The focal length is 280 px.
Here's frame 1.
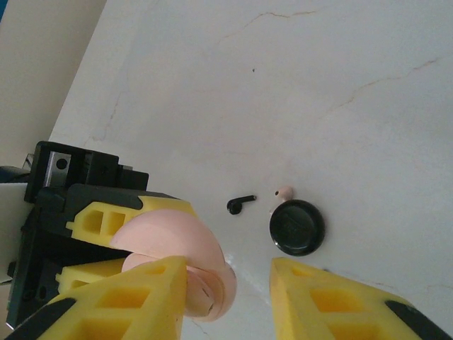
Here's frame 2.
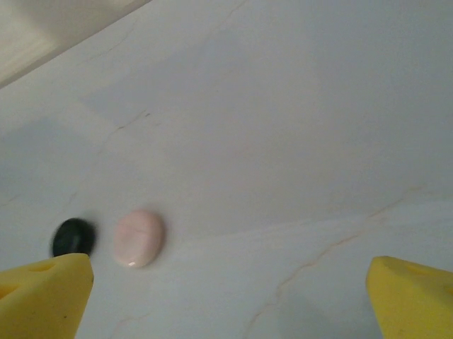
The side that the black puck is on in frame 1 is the right.
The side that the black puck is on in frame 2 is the left.
